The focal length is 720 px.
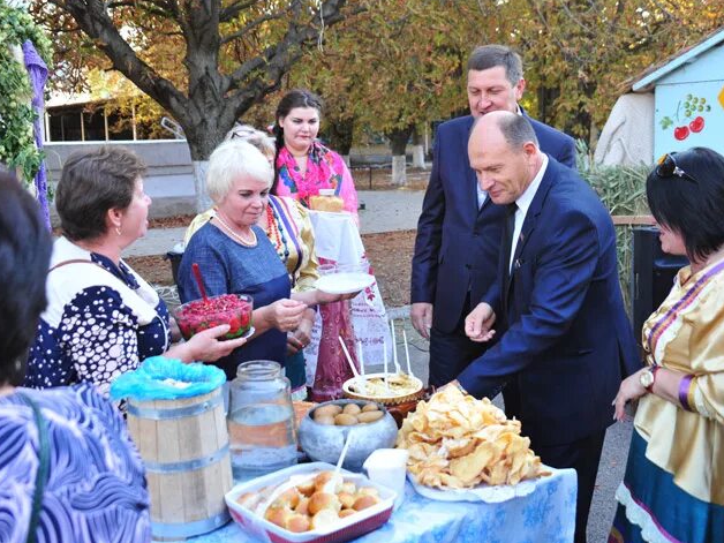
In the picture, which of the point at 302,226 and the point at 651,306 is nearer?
the point at 302,226

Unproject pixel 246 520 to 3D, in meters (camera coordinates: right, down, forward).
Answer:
(-0.28, 0.60, 1.75)

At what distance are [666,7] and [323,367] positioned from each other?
28.9ft

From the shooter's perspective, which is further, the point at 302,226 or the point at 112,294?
the point at 302,226

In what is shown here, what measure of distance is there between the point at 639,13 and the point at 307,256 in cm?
986

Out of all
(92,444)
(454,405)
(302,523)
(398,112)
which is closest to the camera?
(92,444)

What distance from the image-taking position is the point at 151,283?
32.6ft

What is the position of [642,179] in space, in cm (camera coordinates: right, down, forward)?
(254, -83, 642)

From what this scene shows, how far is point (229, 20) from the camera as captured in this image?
30.4ft

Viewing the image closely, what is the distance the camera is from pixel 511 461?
6.39ft

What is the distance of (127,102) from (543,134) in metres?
16.0

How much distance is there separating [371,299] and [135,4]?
19.2ft

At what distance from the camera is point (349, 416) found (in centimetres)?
207

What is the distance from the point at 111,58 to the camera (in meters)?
7.67

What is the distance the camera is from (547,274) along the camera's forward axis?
2.53 m

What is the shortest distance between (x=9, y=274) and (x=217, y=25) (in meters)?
7.45

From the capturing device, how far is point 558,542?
7.03ft

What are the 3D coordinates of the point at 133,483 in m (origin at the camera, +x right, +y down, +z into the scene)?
(-0.36, 0.33, 1.15)

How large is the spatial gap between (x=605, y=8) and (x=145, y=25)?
6751 millimetres

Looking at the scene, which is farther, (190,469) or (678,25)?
(678,25)

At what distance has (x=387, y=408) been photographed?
2.31 meters

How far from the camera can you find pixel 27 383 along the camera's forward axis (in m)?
2.08

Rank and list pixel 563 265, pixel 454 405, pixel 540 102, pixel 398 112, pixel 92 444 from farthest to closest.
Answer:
pixel 398 112 > pixel 540 102 > pixel 563 265 > pixel 454 405 > pixel 92 444
